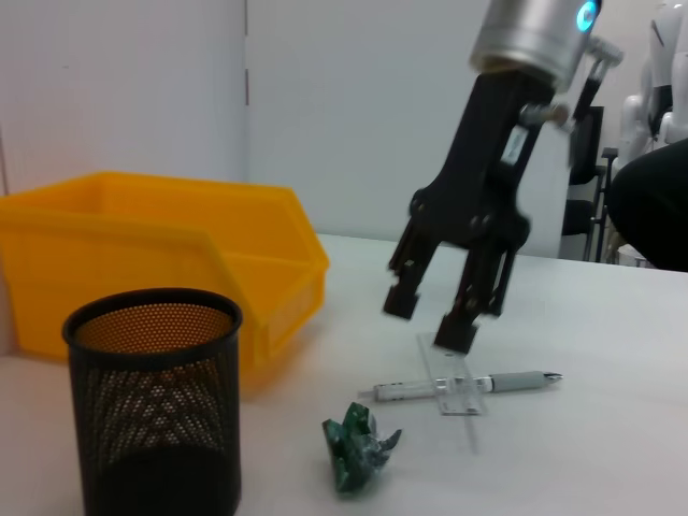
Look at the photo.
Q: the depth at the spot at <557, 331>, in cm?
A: Somewhere near 56.7 cm.
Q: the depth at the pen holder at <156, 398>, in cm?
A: Somewhere near 28.8 cm.
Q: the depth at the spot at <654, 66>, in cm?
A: Somewhere near 188.1 cm.
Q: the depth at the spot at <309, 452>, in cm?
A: Somewhere near 39.0 cm.
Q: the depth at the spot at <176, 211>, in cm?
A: Somewhere near 55.9 cm.
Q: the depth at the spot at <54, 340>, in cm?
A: Somewhere near 48.8 cm.
